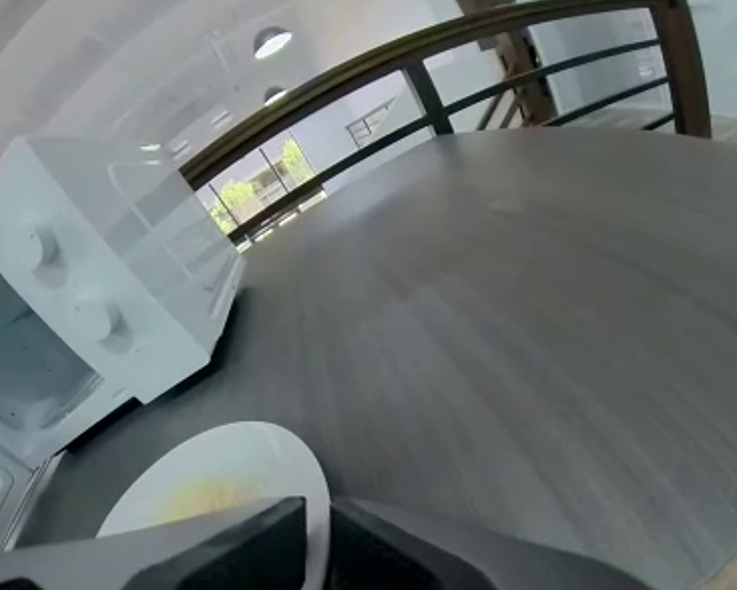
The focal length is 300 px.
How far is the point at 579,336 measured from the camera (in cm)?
12.9

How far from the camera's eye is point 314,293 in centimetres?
29.6

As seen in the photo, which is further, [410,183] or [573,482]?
[410,183]

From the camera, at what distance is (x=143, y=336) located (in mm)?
212

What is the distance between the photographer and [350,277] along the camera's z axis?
0.288 meters

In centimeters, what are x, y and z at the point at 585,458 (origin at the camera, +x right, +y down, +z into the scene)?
(7.7, 5.2, 8.6)

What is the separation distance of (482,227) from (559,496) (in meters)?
0.212

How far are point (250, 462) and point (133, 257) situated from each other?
0.190 m

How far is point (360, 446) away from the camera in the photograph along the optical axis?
129 mm

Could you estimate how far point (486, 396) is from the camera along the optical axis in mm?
125

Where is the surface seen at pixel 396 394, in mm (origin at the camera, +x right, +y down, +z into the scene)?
(15, 49, 147)

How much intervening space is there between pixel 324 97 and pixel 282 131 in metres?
0.145

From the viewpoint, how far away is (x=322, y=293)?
287 millimetres

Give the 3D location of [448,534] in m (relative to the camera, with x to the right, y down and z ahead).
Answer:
(0.024, 0.064, 0.067)

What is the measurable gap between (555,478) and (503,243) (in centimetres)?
16.9

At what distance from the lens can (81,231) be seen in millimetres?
169

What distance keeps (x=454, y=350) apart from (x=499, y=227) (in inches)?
5.26

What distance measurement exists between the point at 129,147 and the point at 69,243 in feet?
0.646

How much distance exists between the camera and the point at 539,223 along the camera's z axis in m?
0.223

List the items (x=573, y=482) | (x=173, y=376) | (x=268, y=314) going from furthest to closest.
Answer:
(x=268, y=314)
(x=173, y=376)
(x=573, y=482)

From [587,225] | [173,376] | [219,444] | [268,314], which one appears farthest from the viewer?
[268,314]

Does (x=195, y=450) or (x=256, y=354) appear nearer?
(x=195, y=450)

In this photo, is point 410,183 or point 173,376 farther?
point 410,183
